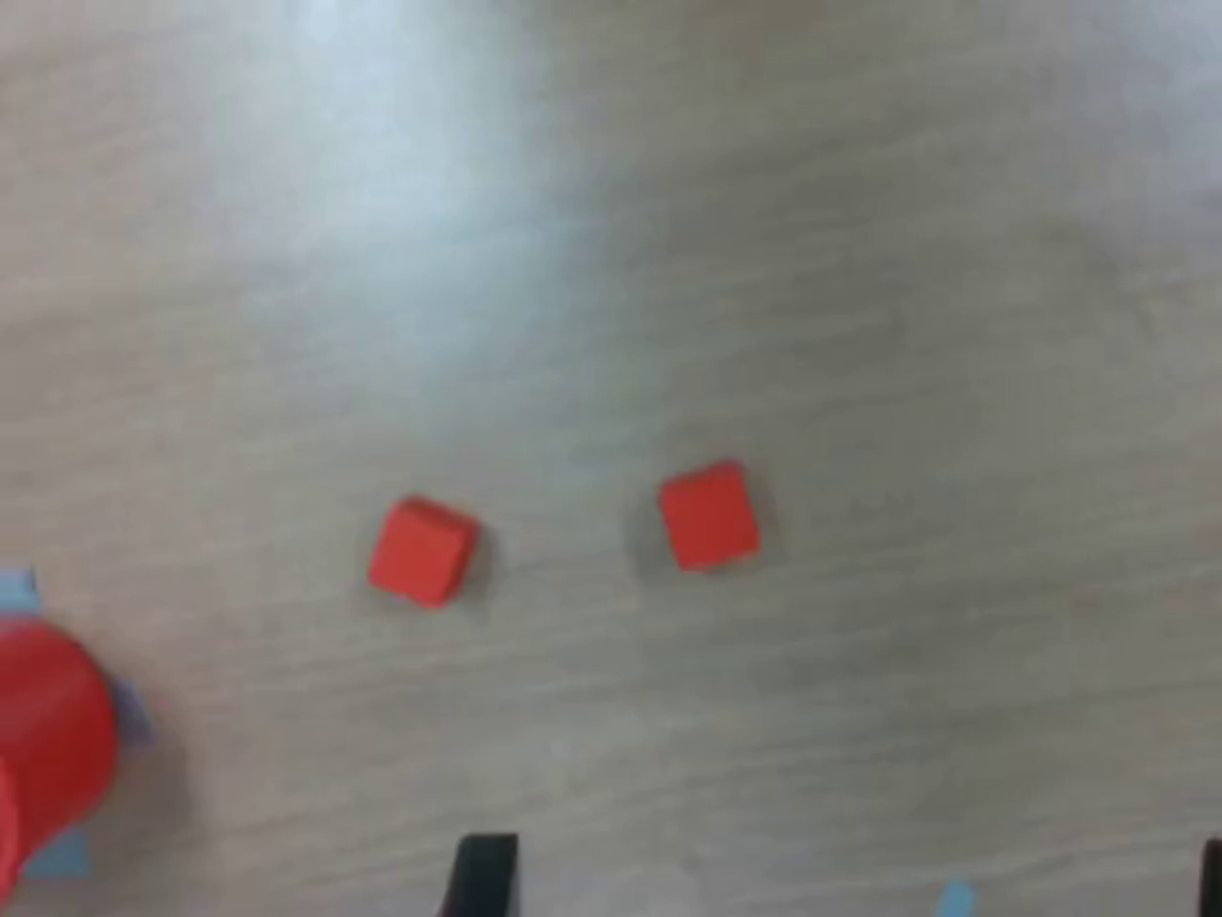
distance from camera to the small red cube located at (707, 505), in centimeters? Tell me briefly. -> Around 35.4 cm.
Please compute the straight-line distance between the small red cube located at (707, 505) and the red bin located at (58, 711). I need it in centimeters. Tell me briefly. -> Somewhere around 21.9 cm.
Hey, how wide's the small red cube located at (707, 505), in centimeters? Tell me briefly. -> About 2.6 cm across.
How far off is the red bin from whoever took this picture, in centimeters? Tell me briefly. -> About 37.9 cm from the camera.
